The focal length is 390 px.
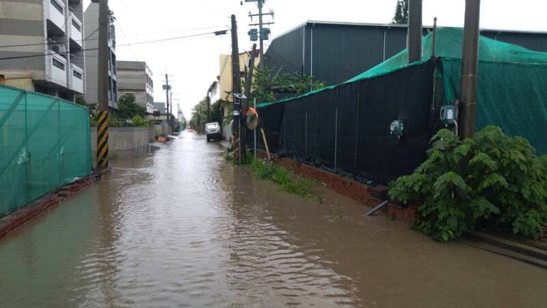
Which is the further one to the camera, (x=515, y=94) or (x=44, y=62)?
(x=44, y=62)

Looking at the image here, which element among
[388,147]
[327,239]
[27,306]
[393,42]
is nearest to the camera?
[27,306]

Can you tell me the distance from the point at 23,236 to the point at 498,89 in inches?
293

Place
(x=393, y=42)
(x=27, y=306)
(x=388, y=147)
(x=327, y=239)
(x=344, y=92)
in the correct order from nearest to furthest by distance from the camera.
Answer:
1. (x=27, y=306)
2. (x=327, y=239)
3. (x=388, y=147)
4. (x=344, y=92)
5. (x=393, y=42)

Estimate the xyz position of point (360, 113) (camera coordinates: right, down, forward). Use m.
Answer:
(1.80, -0.82, 8.13)

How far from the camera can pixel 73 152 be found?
34.9 ft

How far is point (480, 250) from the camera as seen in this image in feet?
16.1

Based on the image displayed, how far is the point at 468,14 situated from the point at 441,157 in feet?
6.93

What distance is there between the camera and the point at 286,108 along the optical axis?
13.9 m

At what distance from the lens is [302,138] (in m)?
12.1

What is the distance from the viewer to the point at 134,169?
15.4 meters

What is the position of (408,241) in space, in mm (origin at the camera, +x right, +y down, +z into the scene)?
(1829, 1181, 5348)

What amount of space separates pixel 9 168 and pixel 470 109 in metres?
7.06

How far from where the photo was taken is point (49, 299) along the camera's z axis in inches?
143

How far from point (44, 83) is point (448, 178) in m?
26.0

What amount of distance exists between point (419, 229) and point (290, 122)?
27.3ft

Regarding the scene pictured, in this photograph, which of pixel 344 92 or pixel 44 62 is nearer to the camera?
pixel 344 92

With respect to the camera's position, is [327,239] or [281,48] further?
[281,48]

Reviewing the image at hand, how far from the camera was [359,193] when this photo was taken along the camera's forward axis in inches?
312

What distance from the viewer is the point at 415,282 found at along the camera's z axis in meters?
4.04

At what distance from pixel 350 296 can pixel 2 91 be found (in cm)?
599

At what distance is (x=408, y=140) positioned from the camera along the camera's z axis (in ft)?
20.8

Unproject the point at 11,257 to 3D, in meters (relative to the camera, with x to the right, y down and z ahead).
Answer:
(-3.17, 1.25, 4.78)
